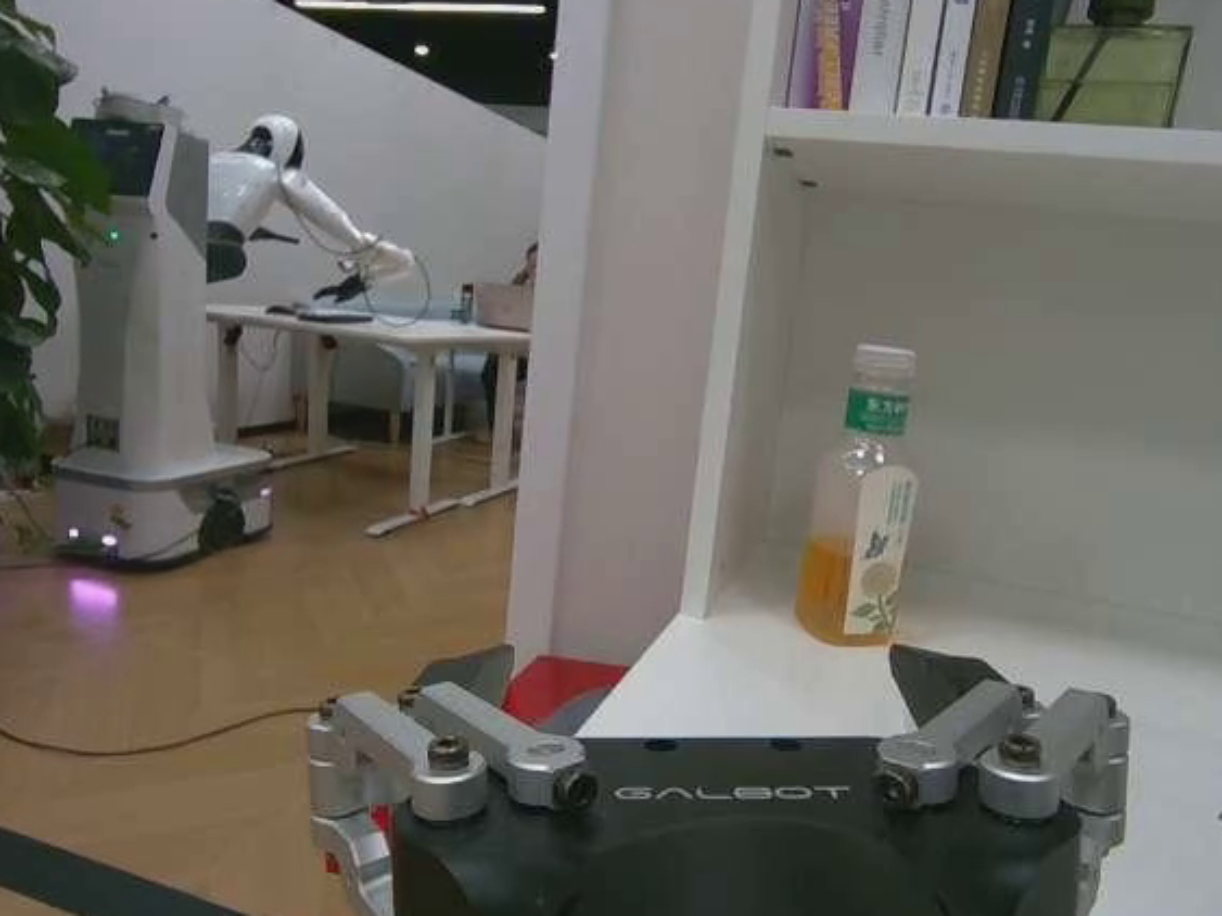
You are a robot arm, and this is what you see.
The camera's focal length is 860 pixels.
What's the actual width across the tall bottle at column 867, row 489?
~6.4 cm
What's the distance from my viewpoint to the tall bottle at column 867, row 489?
~55.9 cm
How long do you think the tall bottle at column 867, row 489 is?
~20.0 cm
